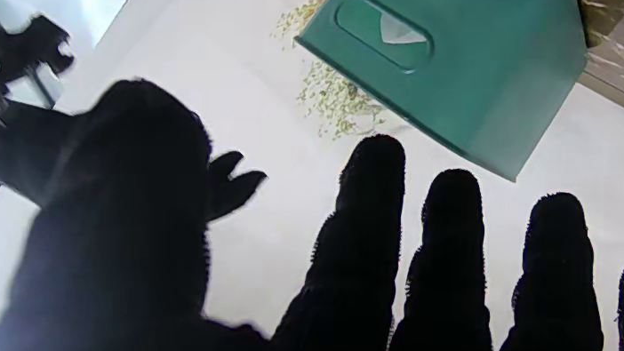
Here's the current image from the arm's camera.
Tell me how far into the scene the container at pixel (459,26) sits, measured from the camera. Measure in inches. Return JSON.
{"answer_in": 11.3}
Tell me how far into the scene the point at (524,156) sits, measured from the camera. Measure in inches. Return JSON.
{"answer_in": 17.1}
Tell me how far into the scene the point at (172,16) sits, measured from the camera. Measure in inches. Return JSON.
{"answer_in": 44.0}
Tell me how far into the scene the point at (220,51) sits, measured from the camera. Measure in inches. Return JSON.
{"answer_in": 39.2}
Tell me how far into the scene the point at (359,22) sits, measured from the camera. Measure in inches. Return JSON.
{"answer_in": 12.6}
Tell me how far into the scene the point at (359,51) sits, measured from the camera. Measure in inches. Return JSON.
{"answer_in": 12.5}
